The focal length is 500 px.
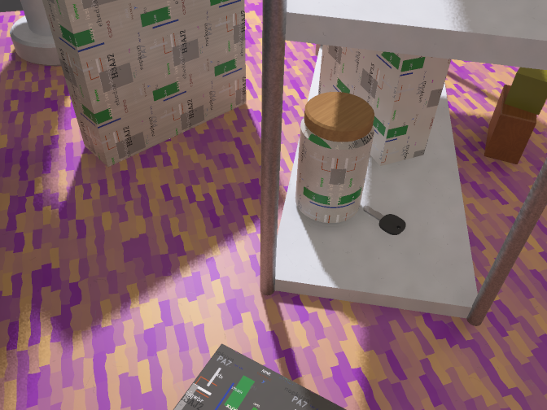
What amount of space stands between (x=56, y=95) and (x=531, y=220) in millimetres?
621

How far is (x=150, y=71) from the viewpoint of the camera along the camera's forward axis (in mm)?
569

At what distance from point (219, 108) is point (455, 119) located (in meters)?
0.328

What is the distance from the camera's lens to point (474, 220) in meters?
0.550

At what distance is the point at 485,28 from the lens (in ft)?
0.934

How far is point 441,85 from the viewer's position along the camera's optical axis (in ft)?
1.759

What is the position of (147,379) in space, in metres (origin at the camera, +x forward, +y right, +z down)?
(0.409, -0.101, 0.140)

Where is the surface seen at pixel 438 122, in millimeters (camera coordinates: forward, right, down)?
(657, 218, -109)

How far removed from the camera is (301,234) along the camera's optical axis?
0.504 m

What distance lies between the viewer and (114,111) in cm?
56.3

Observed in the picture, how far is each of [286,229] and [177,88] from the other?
231 millimetres

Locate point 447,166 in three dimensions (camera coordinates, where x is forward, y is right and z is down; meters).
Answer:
(0.590, 0.207, -0.046)

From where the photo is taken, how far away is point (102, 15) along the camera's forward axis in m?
0.496

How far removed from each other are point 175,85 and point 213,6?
101mm

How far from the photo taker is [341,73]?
61.8 centimetres

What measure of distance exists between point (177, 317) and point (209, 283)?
0.149ft

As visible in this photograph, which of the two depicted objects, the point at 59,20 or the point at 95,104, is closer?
the point at 59,20

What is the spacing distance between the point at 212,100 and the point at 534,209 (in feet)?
1.411

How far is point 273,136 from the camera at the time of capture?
0.345 metres
